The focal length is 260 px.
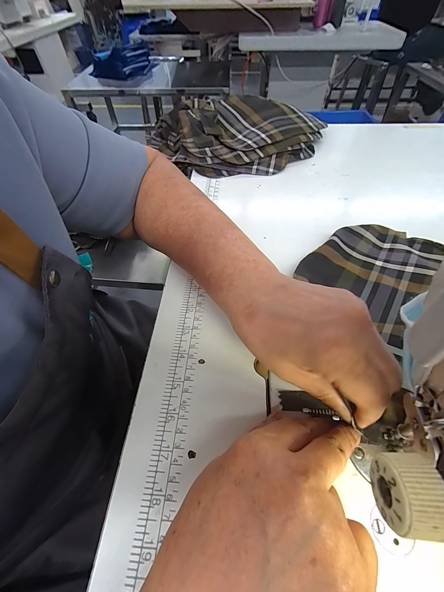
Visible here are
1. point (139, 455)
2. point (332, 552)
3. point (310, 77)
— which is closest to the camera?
point (332, 552)

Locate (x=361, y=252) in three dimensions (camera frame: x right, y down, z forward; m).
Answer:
(0.162, -0.051, 0.297)

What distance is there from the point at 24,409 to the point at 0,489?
5.9 centimetres

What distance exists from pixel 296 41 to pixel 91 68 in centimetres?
107.0

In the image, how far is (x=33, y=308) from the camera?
19.9 centimetres

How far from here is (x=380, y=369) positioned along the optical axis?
0.491ft

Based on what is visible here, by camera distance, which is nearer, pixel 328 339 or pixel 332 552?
pixel 332 552

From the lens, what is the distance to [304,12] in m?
1.376

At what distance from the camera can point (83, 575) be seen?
25.3 centimetres

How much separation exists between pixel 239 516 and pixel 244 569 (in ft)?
0.054

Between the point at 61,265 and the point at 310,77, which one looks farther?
the point at 310,77

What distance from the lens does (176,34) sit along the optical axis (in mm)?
2051

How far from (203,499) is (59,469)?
22.0cm

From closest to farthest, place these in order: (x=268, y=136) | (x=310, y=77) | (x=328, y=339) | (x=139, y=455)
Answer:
(x=328, y=339), (x=139, y=455), (x=268, y=136), (x=310, y=77)

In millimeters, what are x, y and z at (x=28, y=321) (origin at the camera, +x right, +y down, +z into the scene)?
(-145, 19, 192)

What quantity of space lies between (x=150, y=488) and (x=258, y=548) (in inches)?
3.76

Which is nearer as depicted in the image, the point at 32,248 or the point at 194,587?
the point at 194,587

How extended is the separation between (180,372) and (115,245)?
0.582 m

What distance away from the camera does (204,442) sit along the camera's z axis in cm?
18.8

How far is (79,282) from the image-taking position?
9.73 inches

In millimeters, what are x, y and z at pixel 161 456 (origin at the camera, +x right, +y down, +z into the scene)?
(-43, 115, 183)

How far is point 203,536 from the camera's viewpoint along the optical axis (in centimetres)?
11.4

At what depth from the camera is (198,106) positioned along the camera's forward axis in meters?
0.500
